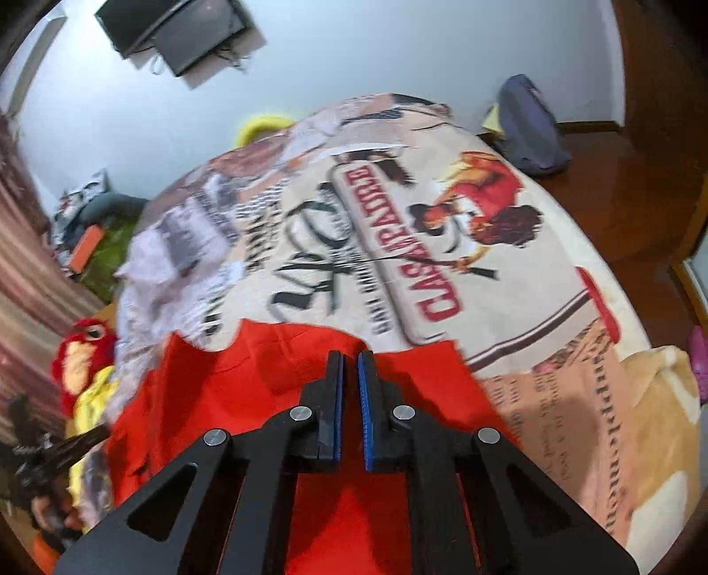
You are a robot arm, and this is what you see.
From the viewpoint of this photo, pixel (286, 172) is 46.0 centimetres away.
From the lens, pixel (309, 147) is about 46.0 centimetres away.
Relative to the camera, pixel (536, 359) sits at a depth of 16.1 centimetres.
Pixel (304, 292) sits 24.2 centimetres from the camera.
